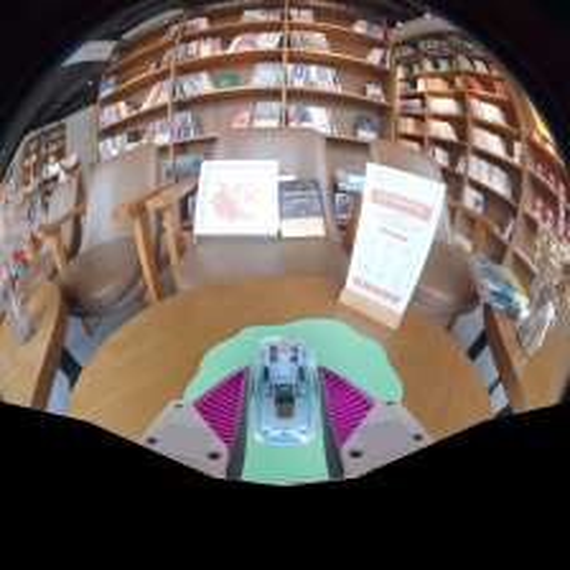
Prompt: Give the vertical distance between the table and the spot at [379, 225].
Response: 13.8 cm.

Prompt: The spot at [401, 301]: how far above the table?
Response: 4.1 cm.

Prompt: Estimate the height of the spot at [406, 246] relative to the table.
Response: 12.6 cm.

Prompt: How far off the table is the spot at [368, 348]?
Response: 0.0 cm.

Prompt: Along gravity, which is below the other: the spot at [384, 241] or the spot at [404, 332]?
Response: The spot at [404, 332].

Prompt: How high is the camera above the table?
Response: 23.8 cm.

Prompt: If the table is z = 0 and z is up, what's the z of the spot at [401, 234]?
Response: 13.8 cm.

